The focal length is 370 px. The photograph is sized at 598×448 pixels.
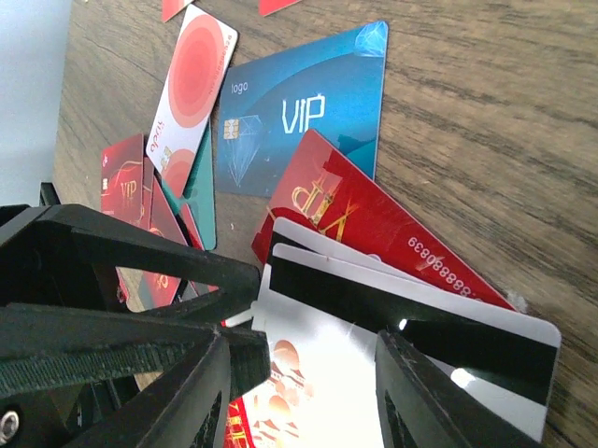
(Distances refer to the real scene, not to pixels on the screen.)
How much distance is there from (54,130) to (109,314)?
46.8 cm

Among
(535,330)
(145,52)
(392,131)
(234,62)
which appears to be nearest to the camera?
(535,330)

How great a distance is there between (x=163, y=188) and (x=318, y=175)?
0.392ft

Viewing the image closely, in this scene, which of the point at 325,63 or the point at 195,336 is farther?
the point at 325,63

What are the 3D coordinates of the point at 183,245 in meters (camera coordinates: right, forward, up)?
(-0.042, 0.133, -0.008)

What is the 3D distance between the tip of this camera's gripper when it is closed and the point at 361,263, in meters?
0.031

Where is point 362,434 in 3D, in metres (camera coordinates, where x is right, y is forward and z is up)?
(0.019, 0.107, -0.062)

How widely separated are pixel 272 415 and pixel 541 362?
0.319ft

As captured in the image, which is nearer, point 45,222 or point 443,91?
point 443,91

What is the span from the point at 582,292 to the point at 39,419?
0.129 meters

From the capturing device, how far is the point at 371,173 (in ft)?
0.351

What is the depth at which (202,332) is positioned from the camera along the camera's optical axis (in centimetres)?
9.7

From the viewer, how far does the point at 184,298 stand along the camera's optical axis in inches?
7.43

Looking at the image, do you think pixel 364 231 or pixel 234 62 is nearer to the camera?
pixel 364 231

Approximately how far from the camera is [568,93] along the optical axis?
0.073 meters

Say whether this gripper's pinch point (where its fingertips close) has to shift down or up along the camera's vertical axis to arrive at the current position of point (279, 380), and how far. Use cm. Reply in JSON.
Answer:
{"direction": "down", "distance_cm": 2.3}

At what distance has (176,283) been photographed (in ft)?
0.621

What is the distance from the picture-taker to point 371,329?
0.104 meters

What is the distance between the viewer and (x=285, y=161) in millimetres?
133

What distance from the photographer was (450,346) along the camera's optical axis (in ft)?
0.289

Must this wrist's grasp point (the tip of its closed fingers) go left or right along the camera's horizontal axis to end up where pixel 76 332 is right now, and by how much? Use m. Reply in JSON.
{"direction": "left", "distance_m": 0.053}

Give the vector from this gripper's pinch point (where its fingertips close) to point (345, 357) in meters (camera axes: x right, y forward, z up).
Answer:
(0.013, 0.016, -0.006)

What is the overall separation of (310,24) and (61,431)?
0.478ft

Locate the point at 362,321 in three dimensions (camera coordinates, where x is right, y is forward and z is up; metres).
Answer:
(0.019, 0.107, -0.029)

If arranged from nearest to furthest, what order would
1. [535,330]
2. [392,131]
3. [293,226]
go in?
[535,330] < [392,131] < [293,226]

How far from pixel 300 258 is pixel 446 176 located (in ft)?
0.176

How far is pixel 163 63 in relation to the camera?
0.207m
